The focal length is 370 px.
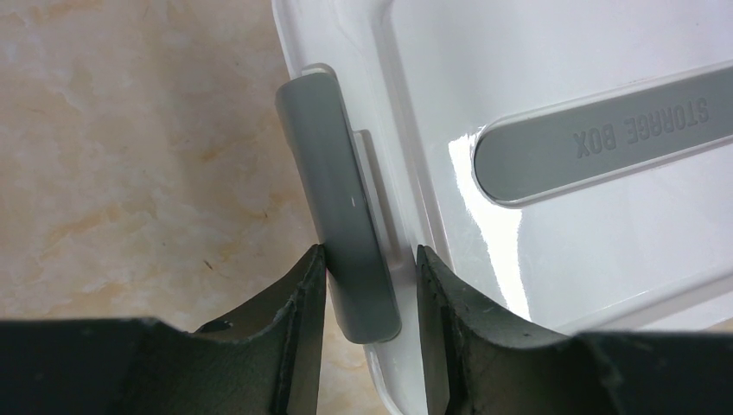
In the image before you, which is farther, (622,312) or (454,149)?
(622,312)

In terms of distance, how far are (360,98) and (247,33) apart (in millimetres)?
188

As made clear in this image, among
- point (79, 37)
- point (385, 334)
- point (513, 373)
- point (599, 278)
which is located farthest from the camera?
point (79, 37)

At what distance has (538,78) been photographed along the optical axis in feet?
0.501

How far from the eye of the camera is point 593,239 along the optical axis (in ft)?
0.531

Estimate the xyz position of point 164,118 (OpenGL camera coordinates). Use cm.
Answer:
(-14.9, 6.4, -26.6)

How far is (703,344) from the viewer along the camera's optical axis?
33 mm

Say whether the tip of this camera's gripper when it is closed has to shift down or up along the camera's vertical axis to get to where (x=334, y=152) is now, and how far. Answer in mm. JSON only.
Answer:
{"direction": "up", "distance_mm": 38}

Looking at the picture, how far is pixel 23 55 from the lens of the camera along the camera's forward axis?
0.813 feet

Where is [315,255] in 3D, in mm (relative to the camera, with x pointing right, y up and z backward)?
(-19, -16, -128)

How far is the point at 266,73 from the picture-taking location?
27.8cm

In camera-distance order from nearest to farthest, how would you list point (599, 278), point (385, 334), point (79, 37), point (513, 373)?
point (513, 373), point (385, 334), point (599, 278), point (79, 37)

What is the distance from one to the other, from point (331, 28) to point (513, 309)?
13.1 cm

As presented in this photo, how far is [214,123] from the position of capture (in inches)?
10.75

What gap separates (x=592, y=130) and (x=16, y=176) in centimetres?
34.8

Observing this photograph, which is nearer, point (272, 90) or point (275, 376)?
point (275, 376)

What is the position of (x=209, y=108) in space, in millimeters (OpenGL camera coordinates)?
(-119, 72, -272)

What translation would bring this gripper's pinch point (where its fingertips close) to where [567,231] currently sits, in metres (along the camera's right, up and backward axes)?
(0.083, 0.009, -0.010)

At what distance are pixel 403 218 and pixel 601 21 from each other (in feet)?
0.397

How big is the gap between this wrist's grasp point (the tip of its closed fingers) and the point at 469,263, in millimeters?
39

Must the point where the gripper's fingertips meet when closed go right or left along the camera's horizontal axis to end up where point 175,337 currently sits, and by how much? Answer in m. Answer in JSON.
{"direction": "left", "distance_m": 0.020}

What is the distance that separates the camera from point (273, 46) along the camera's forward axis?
0.914 feet

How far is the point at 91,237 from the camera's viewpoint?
0.856ft

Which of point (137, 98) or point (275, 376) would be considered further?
point (137, 98)

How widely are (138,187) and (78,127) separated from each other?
56 mm

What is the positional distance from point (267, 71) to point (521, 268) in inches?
8.92

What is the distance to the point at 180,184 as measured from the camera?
27.1cm
